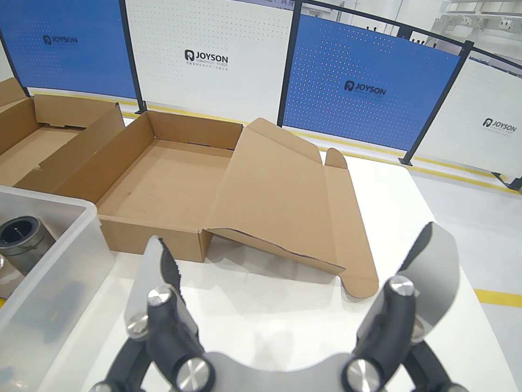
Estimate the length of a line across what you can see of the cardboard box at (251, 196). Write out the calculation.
True span ≈ 47.7 cm
Opposite edges: (84, 164), (361, 218)
Span in the image = sqrt((361 - 84)^2 + (218 - 164)^2) = 282 px
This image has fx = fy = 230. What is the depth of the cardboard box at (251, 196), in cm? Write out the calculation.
Distance = focal length * true span / span in the image = 230 * 47.7 / 282 = 38.9 cm
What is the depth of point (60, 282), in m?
0.202
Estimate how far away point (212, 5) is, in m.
1.704
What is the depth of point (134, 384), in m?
0.071
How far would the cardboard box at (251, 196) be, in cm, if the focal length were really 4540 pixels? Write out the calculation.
Distance = focal length * true span / span in the image = 4540 * 47.7 / 282 = 767.9 cm
